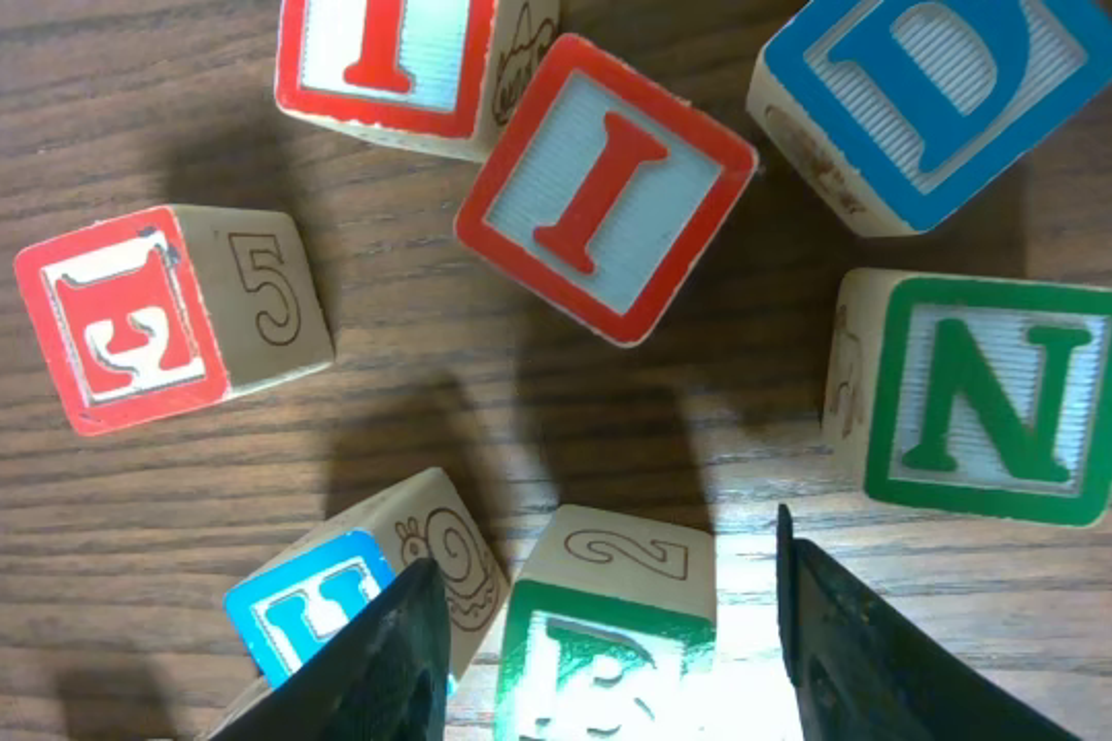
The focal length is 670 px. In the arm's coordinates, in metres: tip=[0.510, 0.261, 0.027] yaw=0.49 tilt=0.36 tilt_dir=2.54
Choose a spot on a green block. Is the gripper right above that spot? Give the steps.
Green block: at (602, 655)
Spot straight below the gripper: (597, 612)
Offset right in the picture ≈ 0.000 m
Offset up in the picture ≈ -0.006 m
Picture right, in the arm's axes = (cos(yaw), sin(yaw)) = (cos(0.49), sin(0.49)) = (0.882, 0.471)
Picture up, in the arm's axes = (-sin(yaw), cos(yaw)) = (-0.471, 0.882)
Move = offset right × picture right + offset up × picture up = 0.000 × (0.882, 0.471) + (-0.006) × (-0.471, 0.882) = (0.003, -0.005) m
Goal = tip + move = (0.510, 0.261) + (0.003, -0.005) = (0.513, 0.256) m
Distance to move = √(0.003² + (-0.005)²) = 0.006 m
Lined up (within 0.02 m)? 0.006 < 0.02, so yes
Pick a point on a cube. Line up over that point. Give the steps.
Cube: at (616, 173)
Spot straight below the gripper: (597, 612)
Offset right in the picture ≈ 0.002 m
Offset up in the picture ≈ 0.060 m
Picture right, in the arm's axes = (cos(yaw), sin(yaw)) = (cos(0.49), sin(0.49)) = (0.882, 0.471)
Picture up, in the arm's axes = (-sin(yaw), cos(yaw)) = (-0.471, 0.882)
Move = offset right × picture right + offset up × picture up = 0.002 × (0.882, 0.471) + 0.060 × (-0.471, 0.882) = (-0.026, 0.054) m
Goal = tip + move = (0.510, 0.261) + (-0.026, 0.054) = (0.484, 0.315) m
Distance to move = √((-0.026)² + 0.054²) = 0.060 m
Lined up already (within 0.02 m)? 0.060 ≥ 0.02, so no
